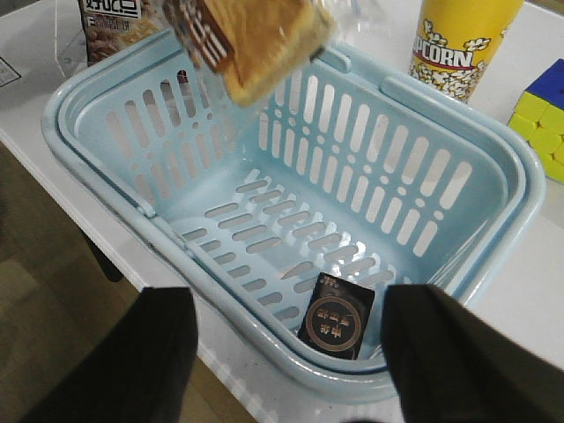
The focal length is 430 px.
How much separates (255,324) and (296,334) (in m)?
0.189

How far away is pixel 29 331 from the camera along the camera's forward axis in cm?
119.3

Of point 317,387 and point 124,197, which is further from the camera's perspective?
point 124,197

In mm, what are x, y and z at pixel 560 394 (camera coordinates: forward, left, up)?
(68, -44, -30)

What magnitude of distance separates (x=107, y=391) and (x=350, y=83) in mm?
327

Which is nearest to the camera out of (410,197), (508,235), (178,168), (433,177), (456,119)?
(508,235)

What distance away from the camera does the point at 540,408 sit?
64 mm

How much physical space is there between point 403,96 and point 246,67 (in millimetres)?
155

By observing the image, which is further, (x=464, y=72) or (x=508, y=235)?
(x=464, y=72)

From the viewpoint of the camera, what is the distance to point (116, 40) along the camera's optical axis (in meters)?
0.574

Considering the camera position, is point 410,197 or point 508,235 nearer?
point 508,235

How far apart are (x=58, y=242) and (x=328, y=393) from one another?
4.459 feet

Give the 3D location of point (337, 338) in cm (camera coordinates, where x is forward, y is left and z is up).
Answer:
(36.9, -5.0, -11.6)

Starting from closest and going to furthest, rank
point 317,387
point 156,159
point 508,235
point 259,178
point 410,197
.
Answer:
point 317,387 → point 508,235 → point 410,197 → point 156,159 → point 259,178

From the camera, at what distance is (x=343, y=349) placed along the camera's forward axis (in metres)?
0.364

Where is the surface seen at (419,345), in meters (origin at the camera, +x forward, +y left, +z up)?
(0.089, -0.029, -0.030)

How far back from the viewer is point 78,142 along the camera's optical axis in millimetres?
299

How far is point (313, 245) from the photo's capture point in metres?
0.454

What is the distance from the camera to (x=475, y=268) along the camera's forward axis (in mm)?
243

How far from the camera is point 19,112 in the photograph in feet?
1.881

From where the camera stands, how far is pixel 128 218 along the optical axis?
260mm

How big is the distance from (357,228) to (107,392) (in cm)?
40.3

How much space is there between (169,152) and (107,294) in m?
0.969
